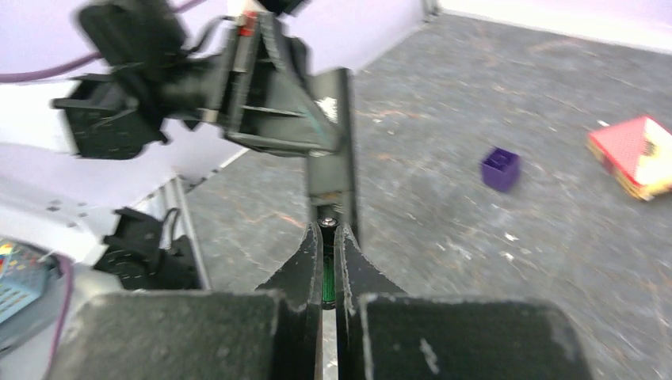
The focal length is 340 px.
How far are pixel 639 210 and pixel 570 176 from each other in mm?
73

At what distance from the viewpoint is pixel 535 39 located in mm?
586

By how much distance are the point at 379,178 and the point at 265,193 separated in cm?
21.2

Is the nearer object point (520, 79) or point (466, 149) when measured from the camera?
point (466, 149)

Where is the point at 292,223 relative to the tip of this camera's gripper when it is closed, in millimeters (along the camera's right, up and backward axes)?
(-63, -34, -384)

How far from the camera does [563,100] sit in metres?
0.479

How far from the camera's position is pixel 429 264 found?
40.2 cm

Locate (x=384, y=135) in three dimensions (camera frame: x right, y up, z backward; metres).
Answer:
(0.085, 0.094, -0.580)

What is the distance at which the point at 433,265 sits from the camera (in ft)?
1.310

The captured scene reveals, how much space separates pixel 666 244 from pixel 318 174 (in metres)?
0.341

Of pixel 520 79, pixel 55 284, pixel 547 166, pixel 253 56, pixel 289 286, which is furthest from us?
pixel 55 284

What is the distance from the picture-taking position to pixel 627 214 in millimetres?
351

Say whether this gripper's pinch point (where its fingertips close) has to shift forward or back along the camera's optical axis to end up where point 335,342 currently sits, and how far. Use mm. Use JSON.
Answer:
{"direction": "back", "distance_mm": 98}

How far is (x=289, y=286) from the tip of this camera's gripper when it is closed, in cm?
7.0

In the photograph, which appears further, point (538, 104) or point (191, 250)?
point (191, 250)

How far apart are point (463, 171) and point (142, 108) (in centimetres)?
38.8

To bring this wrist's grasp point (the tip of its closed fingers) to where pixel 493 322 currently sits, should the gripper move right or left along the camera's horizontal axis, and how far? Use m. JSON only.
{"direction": "right", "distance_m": 0.017}

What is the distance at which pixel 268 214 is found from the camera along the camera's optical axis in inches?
22.39

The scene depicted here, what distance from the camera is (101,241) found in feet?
1.341

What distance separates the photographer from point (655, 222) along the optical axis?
1.105 ft

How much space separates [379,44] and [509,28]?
286mm

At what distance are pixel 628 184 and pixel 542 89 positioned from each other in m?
0.210

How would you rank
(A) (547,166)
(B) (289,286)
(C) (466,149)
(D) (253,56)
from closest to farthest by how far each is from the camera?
(B) (289,286) < (D) (253,56) < (A) (547,166) < (C) (466,149)

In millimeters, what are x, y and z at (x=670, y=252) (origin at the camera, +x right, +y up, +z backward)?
(312, -57, -316)

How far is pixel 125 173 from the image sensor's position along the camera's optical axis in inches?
28.22

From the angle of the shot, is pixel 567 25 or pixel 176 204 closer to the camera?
pixel 567 25

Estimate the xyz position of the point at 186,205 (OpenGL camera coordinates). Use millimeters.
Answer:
(-295, -28, -682)
